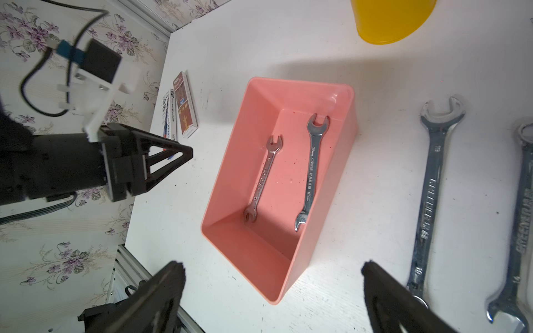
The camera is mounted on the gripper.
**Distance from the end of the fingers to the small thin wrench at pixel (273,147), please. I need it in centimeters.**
24.9 cm

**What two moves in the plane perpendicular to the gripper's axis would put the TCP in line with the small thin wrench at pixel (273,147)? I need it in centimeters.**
right by 0.9 cm and down by 3.3 cm

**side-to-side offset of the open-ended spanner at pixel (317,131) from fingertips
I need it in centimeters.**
right by 7.6 cm

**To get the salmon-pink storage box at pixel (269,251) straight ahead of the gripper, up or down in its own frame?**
down

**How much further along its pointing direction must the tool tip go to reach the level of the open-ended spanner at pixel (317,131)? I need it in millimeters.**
217 mm

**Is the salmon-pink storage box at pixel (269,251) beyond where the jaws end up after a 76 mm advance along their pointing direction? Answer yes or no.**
yes

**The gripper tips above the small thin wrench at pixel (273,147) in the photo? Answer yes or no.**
no

